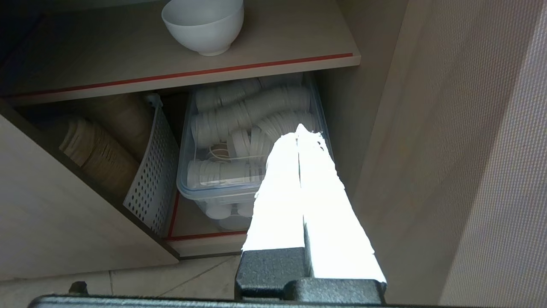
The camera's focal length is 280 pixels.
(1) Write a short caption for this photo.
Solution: Gripper reaching toward an open cabinet
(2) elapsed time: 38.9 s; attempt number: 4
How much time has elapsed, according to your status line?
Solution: The elapsed time is 38.9 s.
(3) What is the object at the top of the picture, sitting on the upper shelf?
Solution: It is a white bowl.
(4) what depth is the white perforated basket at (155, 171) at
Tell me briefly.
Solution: It's about 65.7 cm away.
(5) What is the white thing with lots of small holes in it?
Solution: A perforated plastic basket
